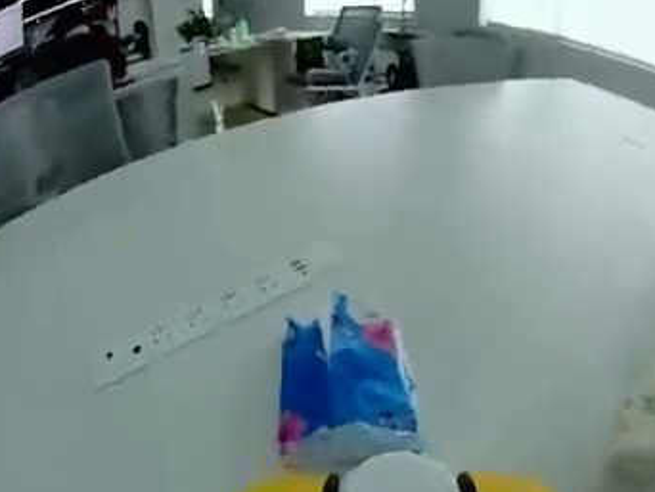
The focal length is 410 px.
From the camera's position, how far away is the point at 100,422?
0.32 meters

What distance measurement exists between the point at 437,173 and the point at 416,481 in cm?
54.6

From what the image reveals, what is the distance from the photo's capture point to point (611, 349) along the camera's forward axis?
28.8 centimetres

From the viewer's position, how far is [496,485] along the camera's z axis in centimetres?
8.2

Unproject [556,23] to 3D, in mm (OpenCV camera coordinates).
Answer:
(1201, -1313, 1791)

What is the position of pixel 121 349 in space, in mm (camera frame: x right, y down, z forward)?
(-229, 103, 391)

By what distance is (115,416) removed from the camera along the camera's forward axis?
32.5 centimetres

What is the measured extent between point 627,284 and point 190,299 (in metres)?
0.48

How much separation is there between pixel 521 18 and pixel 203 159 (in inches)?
86.39

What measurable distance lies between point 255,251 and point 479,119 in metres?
0.55

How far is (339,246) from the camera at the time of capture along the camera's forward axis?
47.0 cm

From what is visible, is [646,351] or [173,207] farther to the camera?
[173,207]

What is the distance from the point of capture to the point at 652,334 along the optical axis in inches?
11.35

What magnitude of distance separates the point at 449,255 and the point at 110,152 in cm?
88.5

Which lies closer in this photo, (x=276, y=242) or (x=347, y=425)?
(x=347, y=425)

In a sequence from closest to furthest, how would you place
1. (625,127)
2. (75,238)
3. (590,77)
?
(75,238) → (625,127) → (590,77)

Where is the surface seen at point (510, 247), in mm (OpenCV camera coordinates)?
(203, 0, 424)

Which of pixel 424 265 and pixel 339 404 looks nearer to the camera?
pixel 339 404

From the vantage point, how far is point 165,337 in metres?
0.40

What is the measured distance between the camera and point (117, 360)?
1.244 ft

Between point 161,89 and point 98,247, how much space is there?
0.71 m

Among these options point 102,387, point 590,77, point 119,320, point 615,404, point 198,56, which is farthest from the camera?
point 198,56

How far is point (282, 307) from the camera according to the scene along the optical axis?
0.40 metres
